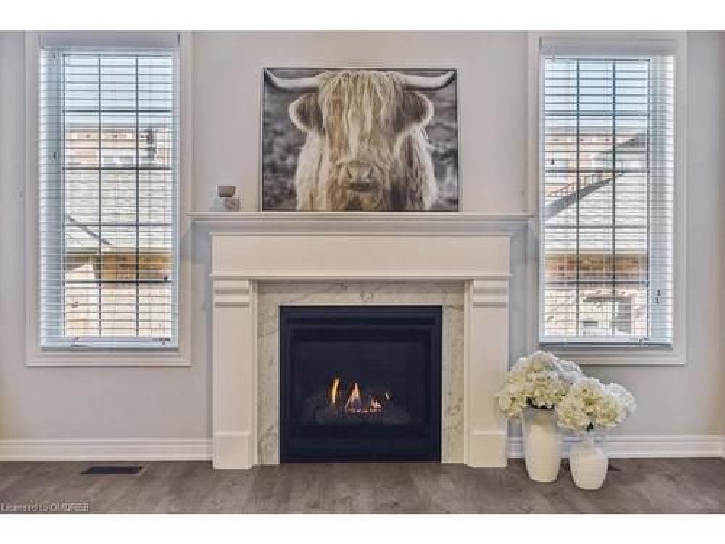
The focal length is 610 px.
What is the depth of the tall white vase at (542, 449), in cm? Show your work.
Edge pixels: (541, 408), (545, 482)
True size ≈ 38.2 cm
Size in the image = √((545 - 541)² + (482 - 408)²) = 74 px
Depth = focal length × true size / size in the image = 610 × 38.2 / 74 = 314.9 cm
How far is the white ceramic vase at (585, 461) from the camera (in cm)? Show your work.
Edge pixels: (588, 432), (588, 490)
True size ≈ 28.8 cm
Size in the image = 490 - 432 = 58 px
Depth = focal length × true size / size in the image = 610 × 28.8 / 58 = 302.9 cm
